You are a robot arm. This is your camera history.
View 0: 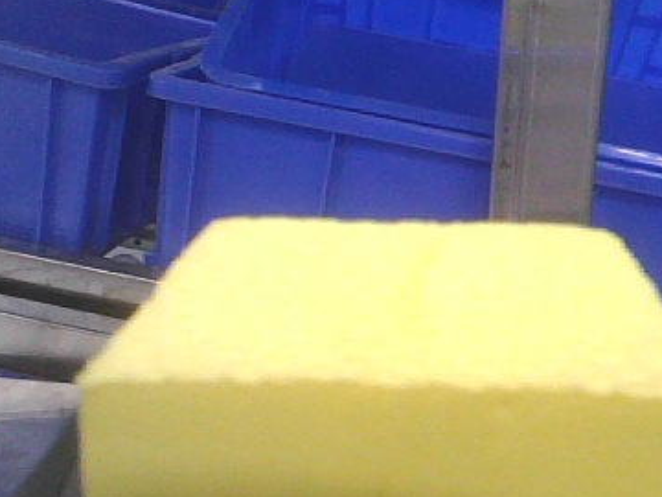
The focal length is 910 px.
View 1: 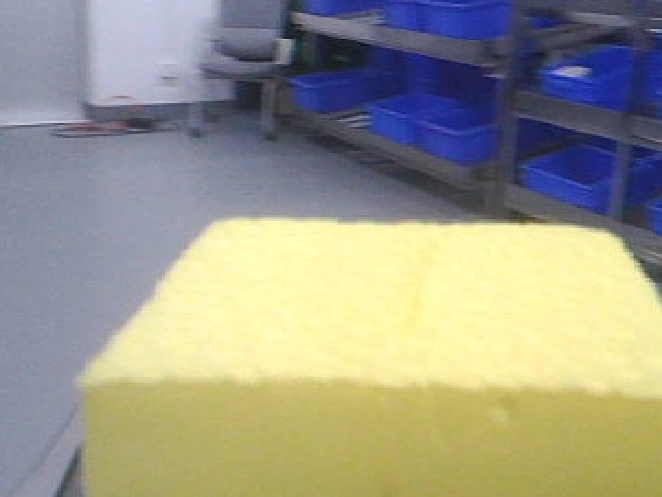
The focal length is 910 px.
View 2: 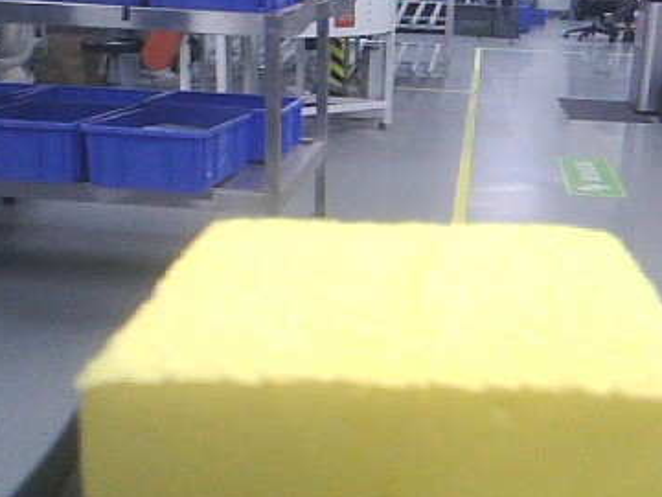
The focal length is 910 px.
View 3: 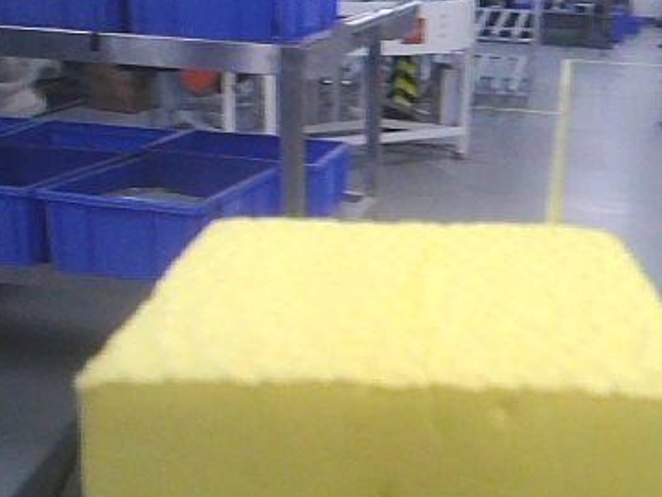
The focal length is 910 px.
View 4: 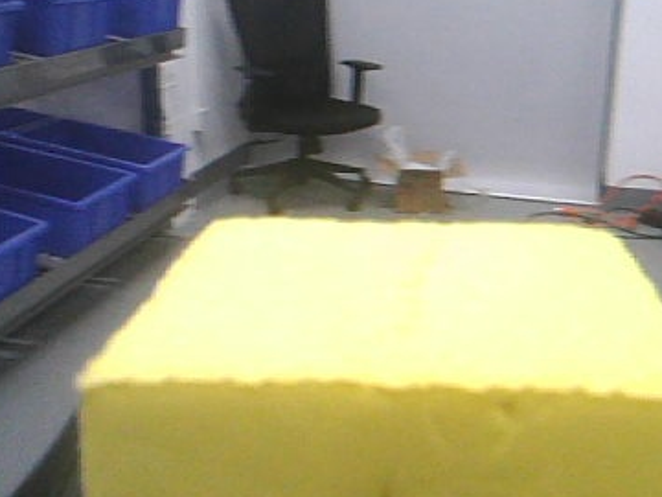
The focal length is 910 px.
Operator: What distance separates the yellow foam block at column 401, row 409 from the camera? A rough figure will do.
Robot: 0.07 m.
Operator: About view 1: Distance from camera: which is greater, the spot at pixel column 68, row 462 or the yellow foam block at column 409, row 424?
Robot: The spot at pixel column 68, row 462.
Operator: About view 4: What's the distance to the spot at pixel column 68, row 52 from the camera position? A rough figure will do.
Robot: 2.41 m.
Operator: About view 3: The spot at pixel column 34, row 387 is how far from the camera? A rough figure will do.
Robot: 2.26 m.
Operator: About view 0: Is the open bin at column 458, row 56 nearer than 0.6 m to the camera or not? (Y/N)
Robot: N.
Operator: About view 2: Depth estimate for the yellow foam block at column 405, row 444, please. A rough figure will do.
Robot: 0.07 m.
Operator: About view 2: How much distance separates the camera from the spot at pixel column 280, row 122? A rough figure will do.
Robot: 2.50 m.
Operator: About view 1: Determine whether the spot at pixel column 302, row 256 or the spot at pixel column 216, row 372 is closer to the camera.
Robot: The spot at pixel column 216, row 372.
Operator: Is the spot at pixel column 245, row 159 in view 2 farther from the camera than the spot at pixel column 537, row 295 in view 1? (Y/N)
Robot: Y.
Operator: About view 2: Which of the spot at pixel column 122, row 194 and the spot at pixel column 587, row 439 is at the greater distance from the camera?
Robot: The spot at pixel column 122, row 194.
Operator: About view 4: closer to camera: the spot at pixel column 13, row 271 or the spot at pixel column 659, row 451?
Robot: The spot at pixel column 659, row 451.
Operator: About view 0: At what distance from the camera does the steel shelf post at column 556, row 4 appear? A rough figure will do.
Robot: 0.44 m.
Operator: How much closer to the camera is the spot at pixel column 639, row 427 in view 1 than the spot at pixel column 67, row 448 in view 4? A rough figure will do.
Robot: 0.03 m.
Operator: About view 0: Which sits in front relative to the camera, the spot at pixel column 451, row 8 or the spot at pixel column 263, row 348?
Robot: The spot at pixel column 263, row 348.
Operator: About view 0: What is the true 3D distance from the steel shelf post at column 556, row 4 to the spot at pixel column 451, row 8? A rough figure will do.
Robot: 0.50 m.
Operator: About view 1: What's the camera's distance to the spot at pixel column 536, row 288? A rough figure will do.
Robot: 0.09 m.
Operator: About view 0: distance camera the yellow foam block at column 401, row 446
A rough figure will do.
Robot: 0.07 m.
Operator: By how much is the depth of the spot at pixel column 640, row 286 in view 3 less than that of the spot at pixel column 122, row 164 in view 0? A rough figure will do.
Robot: 0.63 m.
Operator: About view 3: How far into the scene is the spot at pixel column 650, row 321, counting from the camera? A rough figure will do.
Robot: 0.08 m.
